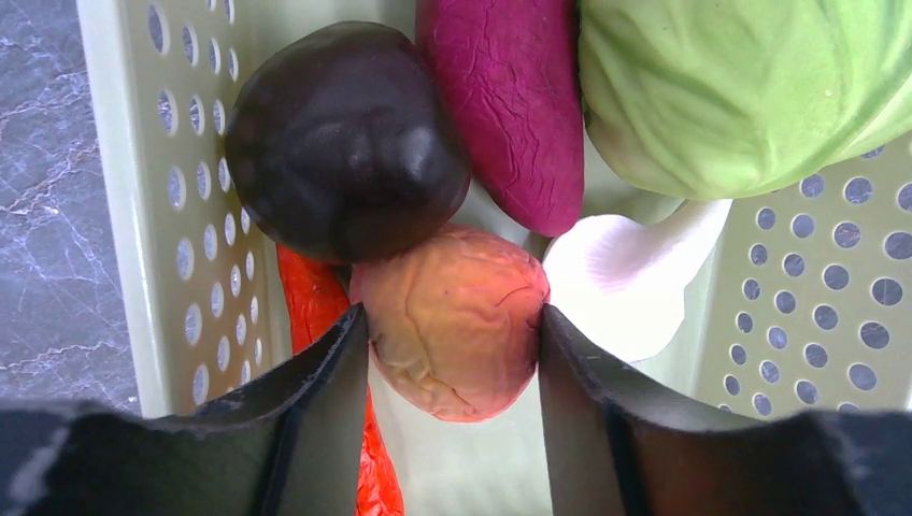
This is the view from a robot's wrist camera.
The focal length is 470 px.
In this image, should the gripper shift left or right to widen the gap between itself and the maroon ball @ x=345, y=141? -> Right
Toward the orange peach @ x=454, y=324, how far does the maroon ball @ x=345, y=141 need to go in each camera direction: left/right, up/down, forward/back? No need to be exact. -> Right by 1 in, down by 2 in, forward by 1 in
